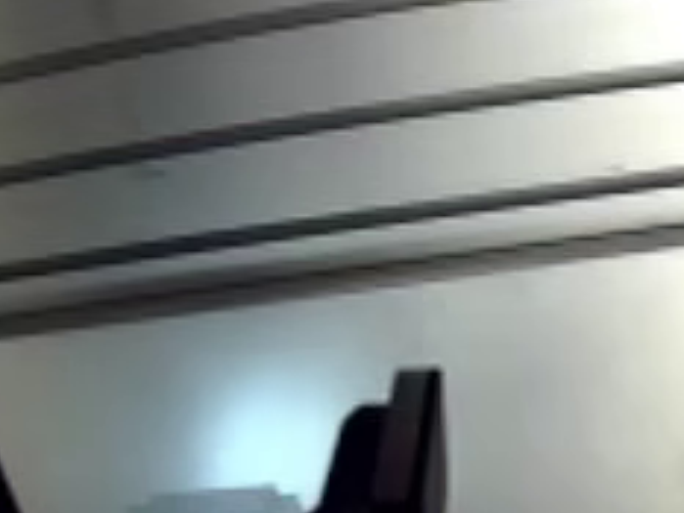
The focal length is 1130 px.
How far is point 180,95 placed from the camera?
51.7cm

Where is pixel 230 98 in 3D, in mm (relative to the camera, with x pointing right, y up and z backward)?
(-52, 72, -515)

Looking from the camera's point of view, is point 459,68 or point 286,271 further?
point 286,271

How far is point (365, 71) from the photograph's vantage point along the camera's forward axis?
19.77 inches

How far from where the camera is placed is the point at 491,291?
1.726ft

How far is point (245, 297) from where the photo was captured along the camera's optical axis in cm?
54.5

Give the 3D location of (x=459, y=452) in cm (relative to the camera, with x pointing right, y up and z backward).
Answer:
(5.9, -10.0, -56.6)

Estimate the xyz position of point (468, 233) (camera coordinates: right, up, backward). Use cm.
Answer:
(5.9, 1.1, -52.8)

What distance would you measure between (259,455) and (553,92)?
23.7 centimetres

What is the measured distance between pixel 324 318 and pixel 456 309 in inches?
2.49

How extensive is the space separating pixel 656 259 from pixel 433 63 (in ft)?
0.453

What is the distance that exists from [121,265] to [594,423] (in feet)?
0.817

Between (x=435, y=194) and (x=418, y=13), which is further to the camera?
(x=435, y=194)

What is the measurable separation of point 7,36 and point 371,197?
19.1 centimetres

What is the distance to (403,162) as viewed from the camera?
51.7cm

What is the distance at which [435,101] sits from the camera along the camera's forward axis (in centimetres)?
50.9

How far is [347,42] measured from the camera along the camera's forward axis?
497 millimetres

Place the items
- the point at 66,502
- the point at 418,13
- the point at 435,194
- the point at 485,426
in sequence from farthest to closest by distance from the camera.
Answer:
1. the point at 66,502
2. the point at 485,426
3. the point at 435,194
4. the point at 418,13

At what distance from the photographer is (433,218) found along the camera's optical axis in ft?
1.731

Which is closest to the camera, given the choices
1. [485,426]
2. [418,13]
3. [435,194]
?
[418,13]

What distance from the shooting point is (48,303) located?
22.40 inches

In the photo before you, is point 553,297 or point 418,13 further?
point 553,297

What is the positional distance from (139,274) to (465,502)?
0.206 meters
